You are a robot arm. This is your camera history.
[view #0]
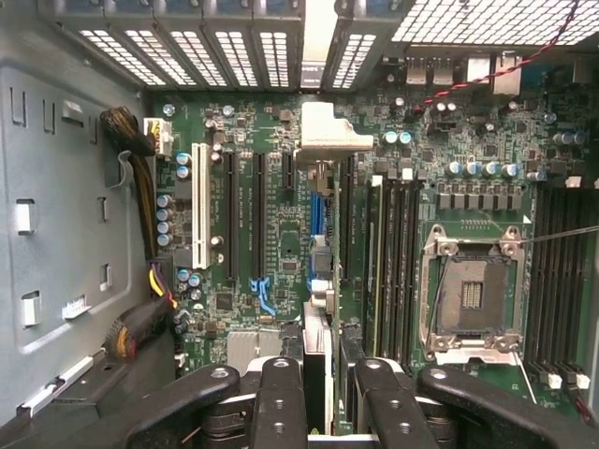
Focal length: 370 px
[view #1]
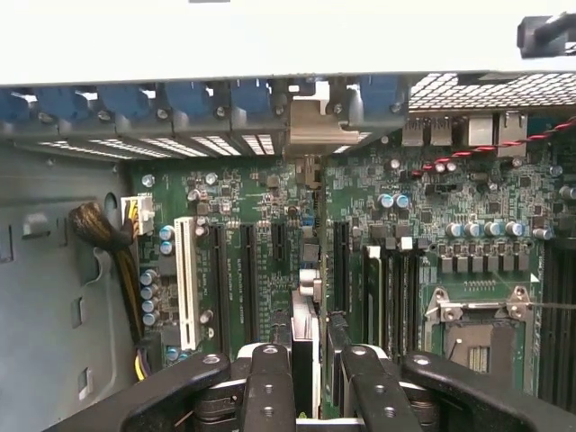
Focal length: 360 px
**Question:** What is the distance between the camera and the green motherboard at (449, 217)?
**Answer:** Around 23.6cm

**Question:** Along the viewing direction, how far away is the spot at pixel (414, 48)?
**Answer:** Around 8.2cm

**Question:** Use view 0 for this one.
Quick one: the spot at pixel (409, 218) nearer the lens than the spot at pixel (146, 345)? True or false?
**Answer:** False

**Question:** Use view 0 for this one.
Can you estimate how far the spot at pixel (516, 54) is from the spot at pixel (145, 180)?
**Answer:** Around 25.1cm

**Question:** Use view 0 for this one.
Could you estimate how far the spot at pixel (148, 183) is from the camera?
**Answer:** Around 24.5cm

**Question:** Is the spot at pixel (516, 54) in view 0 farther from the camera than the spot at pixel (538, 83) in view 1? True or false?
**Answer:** True

